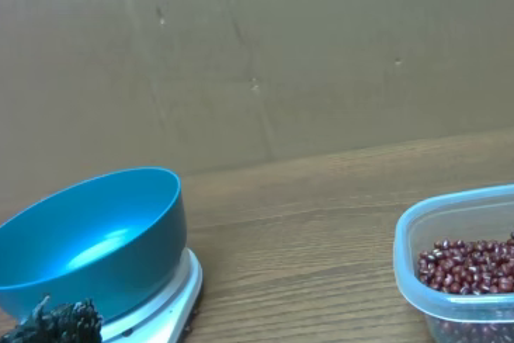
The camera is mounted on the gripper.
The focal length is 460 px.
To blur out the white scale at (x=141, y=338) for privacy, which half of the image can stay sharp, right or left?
Right
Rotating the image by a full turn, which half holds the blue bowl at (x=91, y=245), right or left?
Left
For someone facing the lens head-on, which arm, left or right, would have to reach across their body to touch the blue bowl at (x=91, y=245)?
Left
